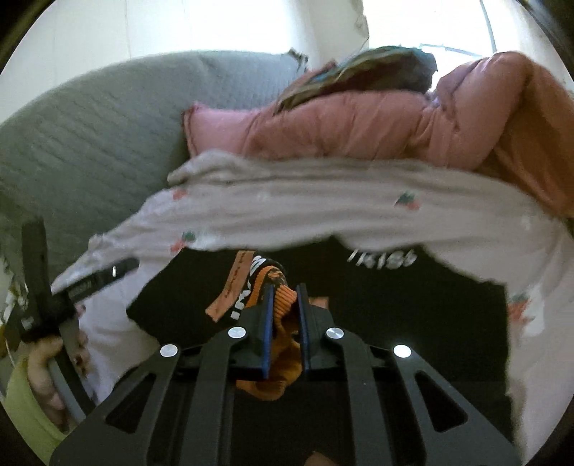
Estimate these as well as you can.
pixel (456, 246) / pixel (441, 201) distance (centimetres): 13.1
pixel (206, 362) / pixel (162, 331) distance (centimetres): 19.4
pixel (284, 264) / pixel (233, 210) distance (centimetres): 21.0
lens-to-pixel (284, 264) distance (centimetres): 30.7
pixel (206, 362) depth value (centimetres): 6.2
